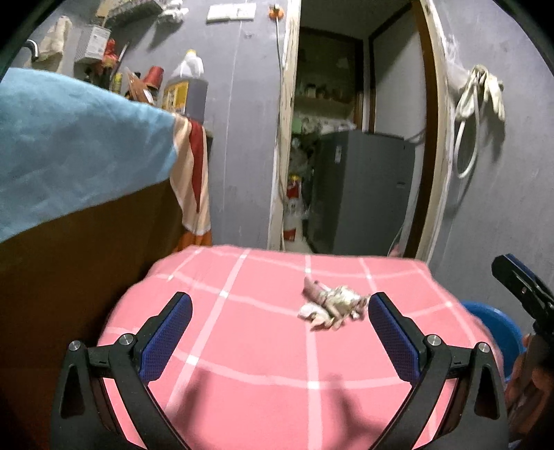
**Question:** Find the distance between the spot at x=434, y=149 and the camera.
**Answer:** 71cm

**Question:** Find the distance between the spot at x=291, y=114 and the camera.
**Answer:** 61cm

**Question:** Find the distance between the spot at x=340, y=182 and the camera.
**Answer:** 107cm

